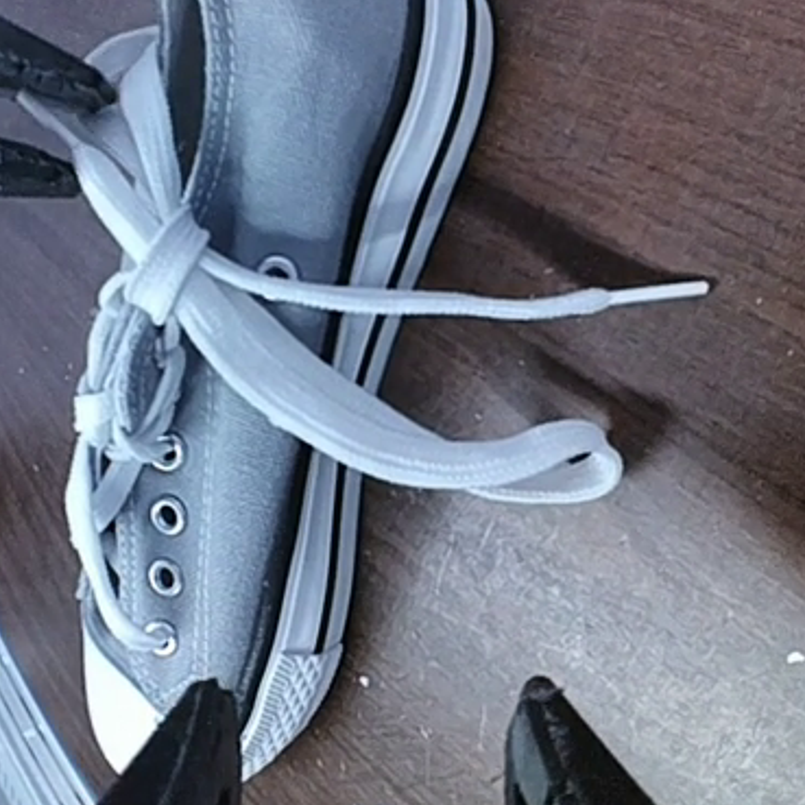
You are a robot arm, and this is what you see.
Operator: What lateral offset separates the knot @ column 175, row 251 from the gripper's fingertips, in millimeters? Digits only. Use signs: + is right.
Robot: -34
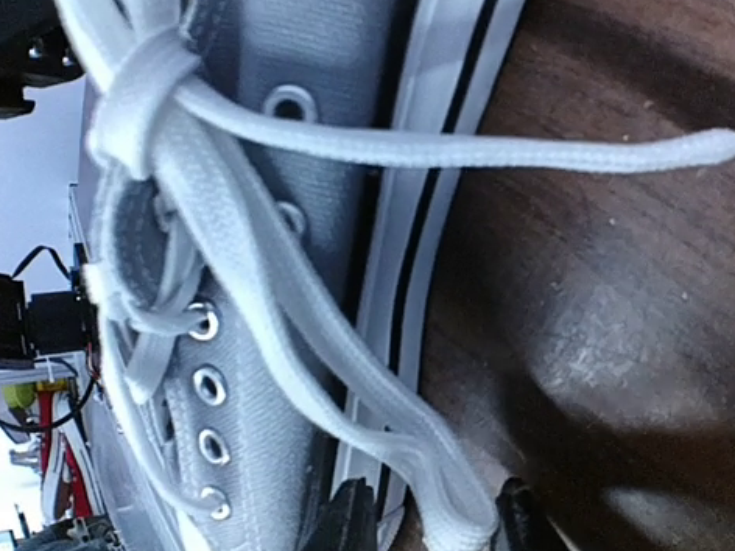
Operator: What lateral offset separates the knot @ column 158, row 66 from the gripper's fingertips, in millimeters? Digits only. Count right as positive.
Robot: -37
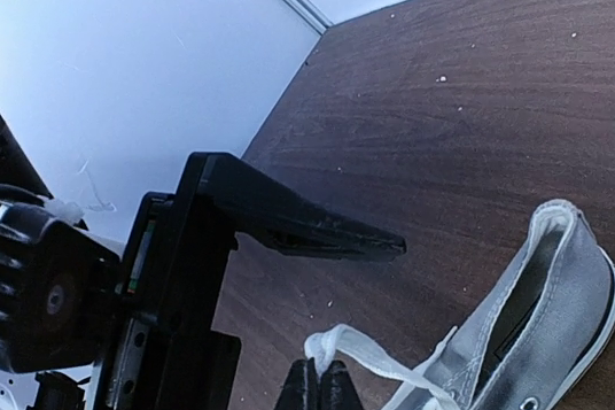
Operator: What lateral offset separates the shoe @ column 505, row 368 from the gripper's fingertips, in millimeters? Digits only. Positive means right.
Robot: 77
